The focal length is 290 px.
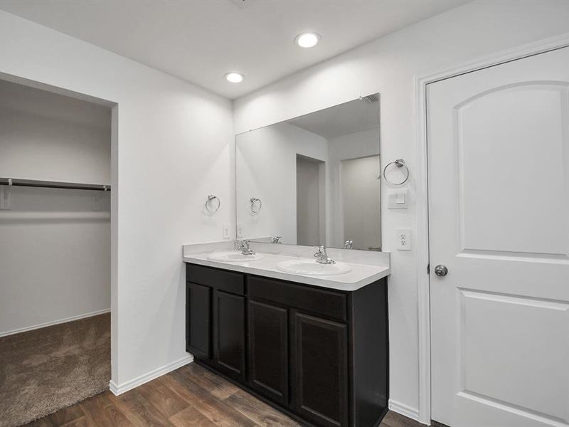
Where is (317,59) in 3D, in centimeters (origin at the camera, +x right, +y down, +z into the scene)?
(25, -119, 223)

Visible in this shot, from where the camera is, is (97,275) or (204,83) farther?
(97,275)

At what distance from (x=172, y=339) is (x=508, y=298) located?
238cm

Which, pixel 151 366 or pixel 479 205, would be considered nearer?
pixel 479 205

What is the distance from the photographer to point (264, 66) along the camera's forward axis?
2.34 m

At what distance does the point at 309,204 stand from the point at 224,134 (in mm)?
1191

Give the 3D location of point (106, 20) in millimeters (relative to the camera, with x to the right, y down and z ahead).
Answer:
(-1104, -1189, 1746)

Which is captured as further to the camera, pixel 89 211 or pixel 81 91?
pixel 89 211

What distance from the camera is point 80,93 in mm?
1932

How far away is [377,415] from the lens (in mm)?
1760

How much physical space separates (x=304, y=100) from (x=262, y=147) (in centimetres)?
60

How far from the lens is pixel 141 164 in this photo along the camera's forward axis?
2.23 m

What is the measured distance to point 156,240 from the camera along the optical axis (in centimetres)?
232

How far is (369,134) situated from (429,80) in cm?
47

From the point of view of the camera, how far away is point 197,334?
2.41 metres

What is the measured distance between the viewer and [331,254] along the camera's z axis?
2.23m

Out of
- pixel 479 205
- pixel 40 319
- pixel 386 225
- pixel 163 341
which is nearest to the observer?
pixel 479 205

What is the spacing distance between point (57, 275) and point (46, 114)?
184 centimetres

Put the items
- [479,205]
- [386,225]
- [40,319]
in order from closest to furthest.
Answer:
[479,205]
[386,225]
[40,319]

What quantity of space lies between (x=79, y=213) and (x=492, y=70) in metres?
4.15

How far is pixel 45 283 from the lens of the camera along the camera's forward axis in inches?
125

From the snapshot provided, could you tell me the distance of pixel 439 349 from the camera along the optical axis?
5.75 ft

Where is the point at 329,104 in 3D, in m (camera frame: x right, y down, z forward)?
(0.34, -0.84, 2.23)
